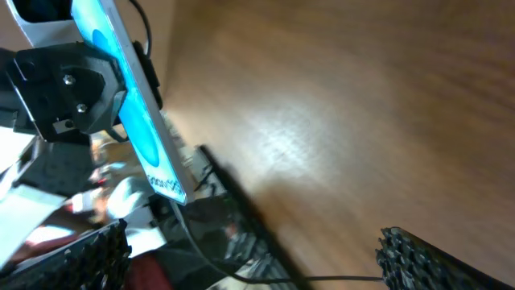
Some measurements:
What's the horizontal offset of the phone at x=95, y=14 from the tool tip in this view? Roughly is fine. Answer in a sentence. Laterally, the phone at x=95, y=14 lies away from the gripper tips by 9 cm to the left.
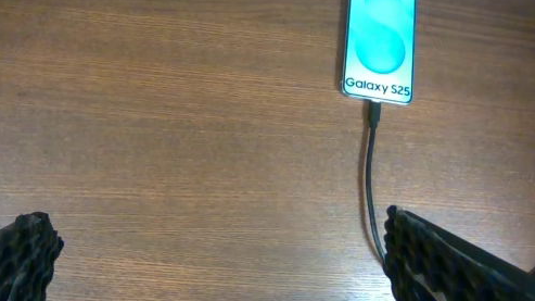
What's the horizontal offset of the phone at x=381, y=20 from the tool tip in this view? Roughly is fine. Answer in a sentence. Laterally, the phone at x=381, y=20 lies away from the gripper tips by 16 cm to the right.
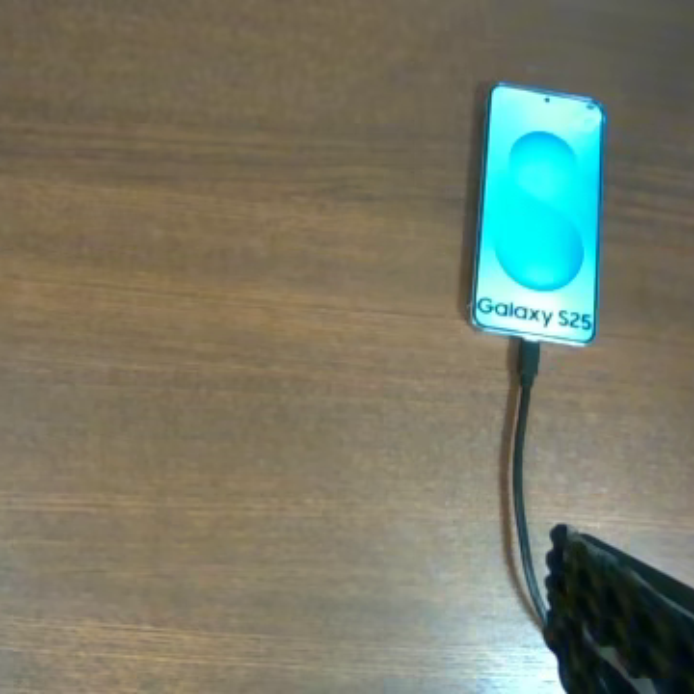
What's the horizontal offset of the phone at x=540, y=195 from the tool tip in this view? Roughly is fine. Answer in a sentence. Laterally, the phone at x=540, y=195 lies away from the gripper tips by 16 cm to the right.
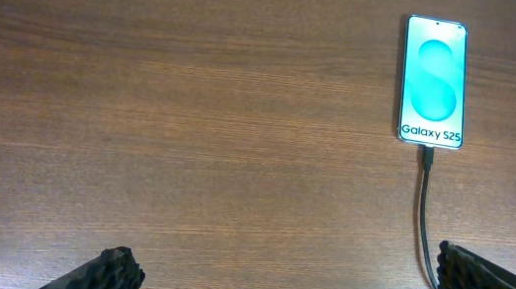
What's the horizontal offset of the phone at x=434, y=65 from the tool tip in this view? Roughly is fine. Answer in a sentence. Laterally, the phone at x=434, y=65 lies away from the gripper tips by 16 cm to the right.
